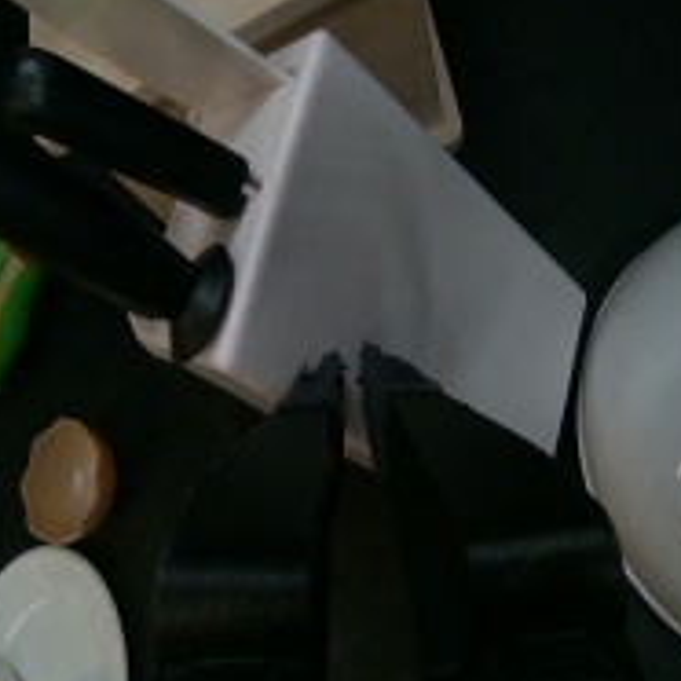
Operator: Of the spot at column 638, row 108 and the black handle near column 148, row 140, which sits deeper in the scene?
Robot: the spot at column 638, row 108
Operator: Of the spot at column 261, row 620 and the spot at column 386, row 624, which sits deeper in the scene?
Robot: the spot at column 386, row 624
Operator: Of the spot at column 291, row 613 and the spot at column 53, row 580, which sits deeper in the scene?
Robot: the spot at column 53, row 580
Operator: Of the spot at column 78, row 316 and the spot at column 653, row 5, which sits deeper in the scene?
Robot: the spot at column 78, row 316
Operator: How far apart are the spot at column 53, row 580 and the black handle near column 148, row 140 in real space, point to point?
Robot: 20 cm
